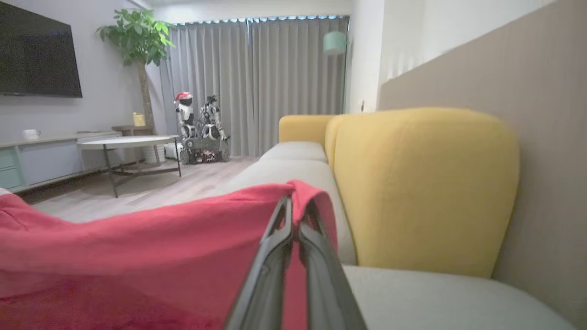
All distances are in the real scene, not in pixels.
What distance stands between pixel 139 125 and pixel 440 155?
3330 mm

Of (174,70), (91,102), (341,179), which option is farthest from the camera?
(174,70)

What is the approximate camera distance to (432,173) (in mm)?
463

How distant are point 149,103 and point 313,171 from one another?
2.962 meters

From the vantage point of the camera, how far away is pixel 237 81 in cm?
362.7

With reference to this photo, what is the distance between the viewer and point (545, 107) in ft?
1.412

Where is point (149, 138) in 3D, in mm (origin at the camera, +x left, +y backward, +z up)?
(1390, -2154, 435)

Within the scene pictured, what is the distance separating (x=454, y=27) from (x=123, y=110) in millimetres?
3656

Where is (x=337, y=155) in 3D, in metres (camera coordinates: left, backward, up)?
(-0.261, -1.341, 0.170)

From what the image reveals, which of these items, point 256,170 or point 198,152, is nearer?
point 256,170

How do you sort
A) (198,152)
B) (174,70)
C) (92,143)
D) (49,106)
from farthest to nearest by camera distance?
1. (174,70)
2. (198,152)
3. (49,106)
4. (92,143)

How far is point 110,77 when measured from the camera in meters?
2.755

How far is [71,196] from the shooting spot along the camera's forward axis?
192.0 centimetres

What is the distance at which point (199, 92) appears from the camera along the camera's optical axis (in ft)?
12.208

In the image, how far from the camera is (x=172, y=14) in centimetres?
341.3

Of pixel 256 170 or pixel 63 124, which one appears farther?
pixel 63 124

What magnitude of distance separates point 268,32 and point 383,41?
8.097ft

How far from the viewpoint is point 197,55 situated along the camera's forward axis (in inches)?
141.25

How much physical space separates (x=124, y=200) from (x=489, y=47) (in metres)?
2.344

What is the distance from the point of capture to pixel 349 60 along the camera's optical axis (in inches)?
120.86

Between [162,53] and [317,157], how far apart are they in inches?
103.29

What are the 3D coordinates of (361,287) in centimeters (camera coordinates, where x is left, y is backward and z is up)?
(-11.6, -38.4, -17.8)

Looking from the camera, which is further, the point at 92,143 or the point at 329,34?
the point at 329,34
